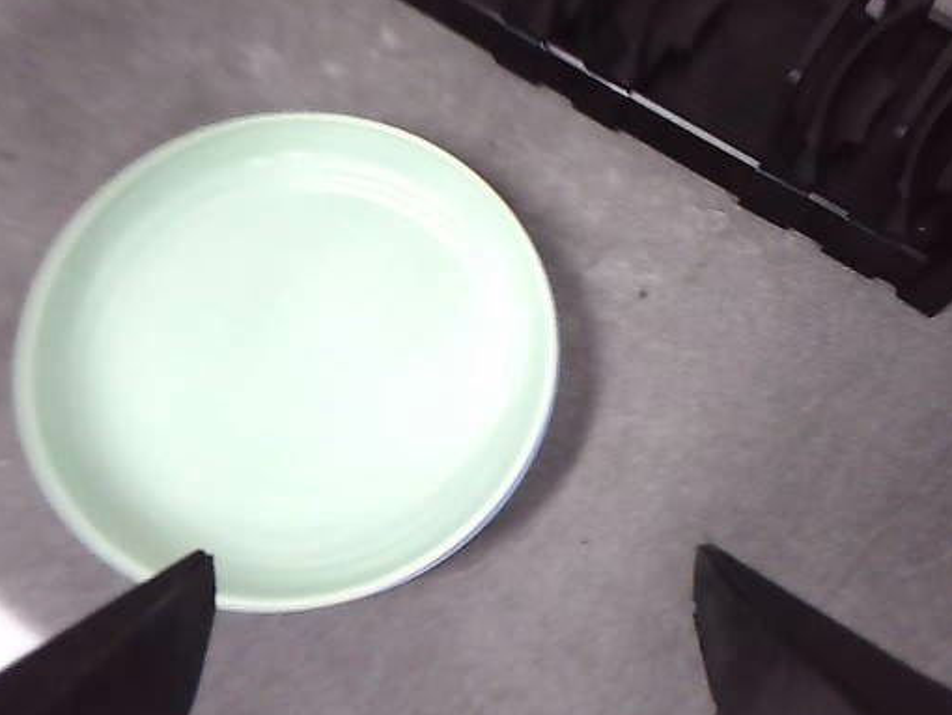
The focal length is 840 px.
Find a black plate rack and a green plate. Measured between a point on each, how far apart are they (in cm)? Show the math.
Black plate rack: pixel (868, 120), depth ~ 34.9 cm
Green plate: pixel (286, 350), depth ~ 35.3 cm
Offset in the image plane ~ 25.9 cm
Depth offset = 35.3 - 34.9 = 0.4 cm
Distance = sqrt(offset in the image plane**2 + depth offset**2) = sqrt(25.9**2 + 0.4**2) = 25.9 cm
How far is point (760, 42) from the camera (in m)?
0.376
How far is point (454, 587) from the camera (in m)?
0.327
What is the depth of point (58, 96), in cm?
40.4
